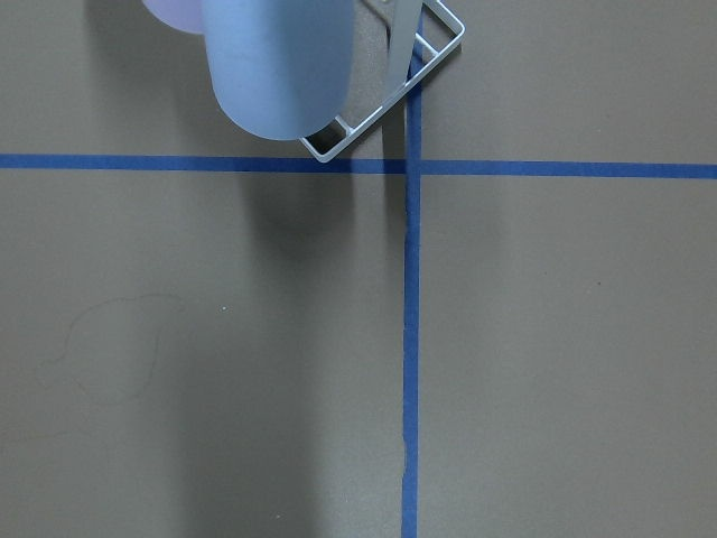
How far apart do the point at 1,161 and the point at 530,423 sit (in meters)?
0.400

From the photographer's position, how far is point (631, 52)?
362 millimetres

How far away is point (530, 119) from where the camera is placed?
35.8 cm

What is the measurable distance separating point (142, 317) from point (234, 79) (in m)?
0.182

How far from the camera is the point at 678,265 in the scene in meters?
0.352

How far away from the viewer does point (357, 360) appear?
346 millimetres

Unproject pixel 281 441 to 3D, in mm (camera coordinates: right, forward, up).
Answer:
(-51, 342, -115)

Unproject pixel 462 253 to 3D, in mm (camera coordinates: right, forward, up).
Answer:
(70, 352, 9)

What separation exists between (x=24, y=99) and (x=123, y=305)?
0.160 m

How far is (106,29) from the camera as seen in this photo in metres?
0.359

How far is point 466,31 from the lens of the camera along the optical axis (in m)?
0.362

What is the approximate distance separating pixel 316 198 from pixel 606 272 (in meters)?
0.204

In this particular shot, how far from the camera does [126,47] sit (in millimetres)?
359

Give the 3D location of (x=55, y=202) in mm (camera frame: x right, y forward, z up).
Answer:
(-207, 351, 44)

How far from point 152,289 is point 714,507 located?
1.321ft

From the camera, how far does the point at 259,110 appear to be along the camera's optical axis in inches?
10.27

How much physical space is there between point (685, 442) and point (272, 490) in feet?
0.908

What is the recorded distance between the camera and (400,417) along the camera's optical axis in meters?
0.344
